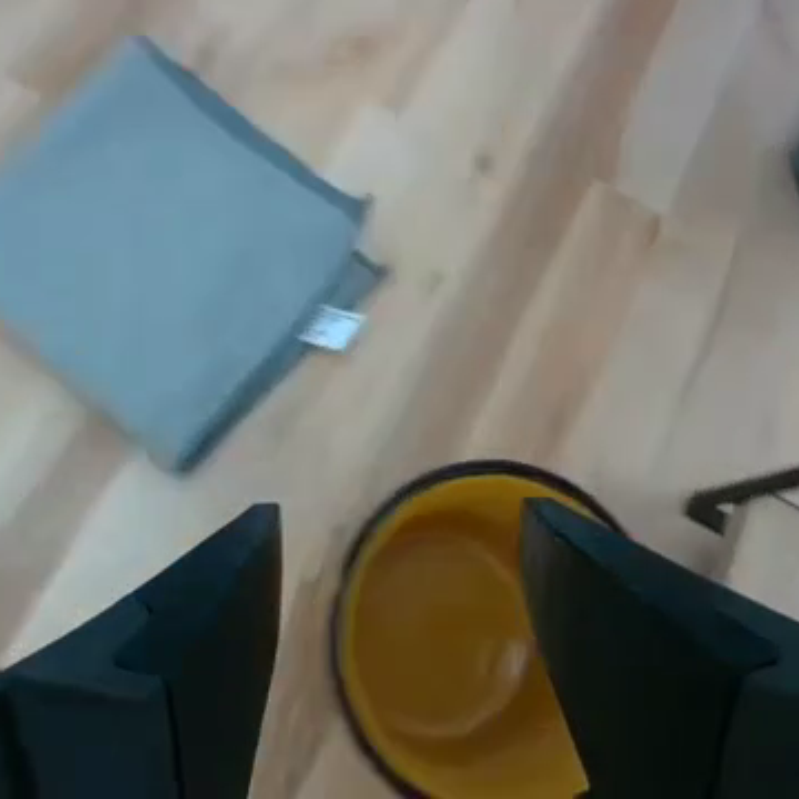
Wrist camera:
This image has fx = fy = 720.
Question: Suppose a fan blew on the grey cloth seen at (149, 245) from the side that faces away from the centre of the picture. Which way would it get pushed, left or right?
Answer: Right

Question: If someone blew on the grey cloth seen at (149, 245) from the side facing the middle of the photo, which way would it drift in the image, right or left?
Answer: Left

